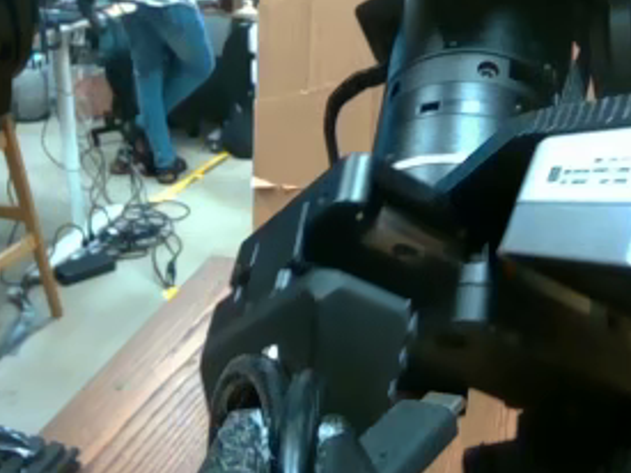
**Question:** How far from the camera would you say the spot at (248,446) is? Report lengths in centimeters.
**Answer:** 8.4

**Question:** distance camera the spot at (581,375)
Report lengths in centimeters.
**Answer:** 17.5

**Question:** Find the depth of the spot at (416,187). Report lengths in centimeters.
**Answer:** 17.3

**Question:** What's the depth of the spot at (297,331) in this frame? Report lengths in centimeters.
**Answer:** 15.7

